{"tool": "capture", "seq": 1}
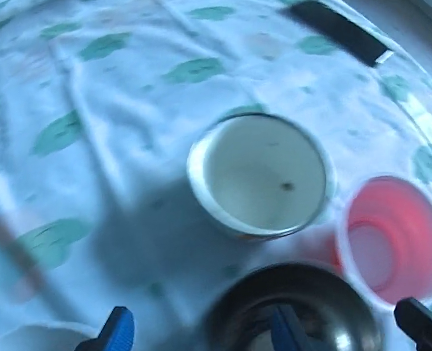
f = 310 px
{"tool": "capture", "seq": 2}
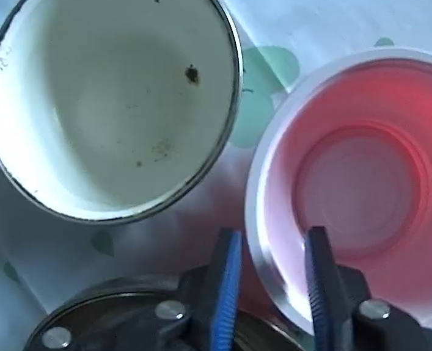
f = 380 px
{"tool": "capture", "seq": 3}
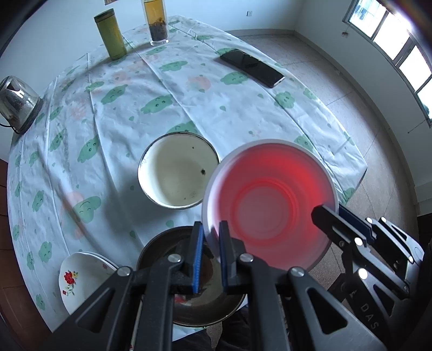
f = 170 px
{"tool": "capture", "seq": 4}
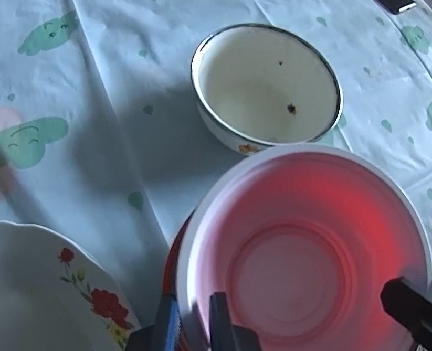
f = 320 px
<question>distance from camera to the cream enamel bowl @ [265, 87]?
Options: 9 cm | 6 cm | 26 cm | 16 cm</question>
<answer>26 cm</answer>
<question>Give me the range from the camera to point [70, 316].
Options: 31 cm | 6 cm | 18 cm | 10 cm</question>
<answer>18 cm</answer>
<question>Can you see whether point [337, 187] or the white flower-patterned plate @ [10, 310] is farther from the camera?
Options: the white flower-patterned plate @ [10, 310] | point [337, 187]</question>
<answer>the white flower-patterned plate @ [10, 310]</answer>
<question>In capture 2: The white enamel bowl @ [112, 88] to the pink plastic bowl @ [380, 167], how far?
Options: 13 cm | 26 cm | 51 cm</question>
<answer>13 cm</answer>
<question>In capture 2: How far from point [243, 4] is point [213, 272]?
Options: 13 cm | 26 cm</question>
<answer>13 cm</answer>
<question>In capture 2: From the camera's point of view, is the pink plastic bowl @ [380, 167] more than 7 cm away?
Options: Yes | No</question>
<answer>Yes</answer>
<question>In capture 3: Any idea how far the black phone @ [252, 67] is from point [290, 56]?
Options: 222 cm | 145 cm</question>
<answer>222 cm</answer>
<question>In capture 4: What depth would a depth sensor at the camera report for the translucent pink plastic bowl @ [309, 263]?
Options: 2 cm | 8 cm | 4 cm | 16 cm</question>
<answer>16 cm</answer>
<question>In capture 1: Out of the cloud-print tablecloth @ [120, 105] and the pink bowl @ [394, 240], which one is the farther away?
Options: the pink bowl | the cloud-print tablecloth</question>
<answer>the cloud-print tablecloth</answer>
